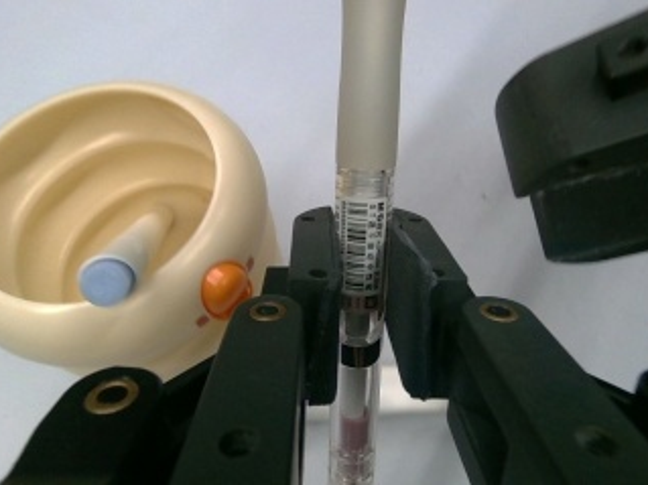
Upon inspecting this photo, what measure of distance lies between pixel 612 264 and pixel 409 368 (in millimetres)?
206

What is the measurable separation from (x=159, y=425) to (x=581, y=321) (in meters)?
0.221

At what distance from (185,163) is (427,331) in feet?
0.481

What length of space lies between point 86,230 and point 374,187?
16.0cm

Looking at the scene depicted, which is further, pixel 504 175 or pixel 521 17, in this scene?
pixel 521 17

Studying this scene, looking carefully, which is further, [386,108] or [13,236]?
[13,236]

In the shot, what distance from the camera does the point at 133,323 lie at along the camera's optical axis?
12.2 cm

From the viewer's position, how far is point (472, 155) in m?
0.265

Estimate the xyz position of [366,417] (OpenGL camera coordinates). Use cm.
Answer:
(0.9, -3.6, -9.1)

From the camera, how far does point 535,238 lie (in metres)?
0.241

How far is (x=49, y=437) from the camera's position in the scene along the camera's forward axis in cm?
5.3

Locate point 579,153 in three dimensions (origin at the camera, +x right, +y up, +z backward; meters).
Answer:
(0.040, 0.014, -0.069)

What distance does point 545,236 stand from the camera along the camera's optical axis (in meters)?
0.104

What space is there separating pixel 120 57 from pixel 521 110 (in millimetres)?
297

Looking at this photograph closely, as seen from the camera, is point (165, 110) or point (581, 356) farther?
point (581, 356)

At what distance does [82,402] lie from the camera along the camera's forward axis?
5.9 centimetres

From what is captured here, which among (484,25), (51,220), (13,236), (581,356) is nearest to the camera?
(13,236)

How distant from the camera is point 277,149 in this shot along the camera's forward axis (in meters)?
0.265

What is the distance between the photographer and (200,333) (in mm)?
139

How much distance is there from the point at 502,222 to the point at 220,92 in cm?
19.1

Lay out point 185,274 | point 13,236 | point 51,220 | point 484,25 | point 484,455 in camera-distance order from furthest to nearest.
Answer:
point 484,25 > point 51,220 > point 13,236 > point 185,274 > point 484,455

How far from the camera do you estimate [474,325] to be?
7.0cm

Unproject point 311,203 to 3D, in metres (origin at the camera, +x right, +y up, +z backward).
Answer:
(-0.007, 0.022, -0.248)
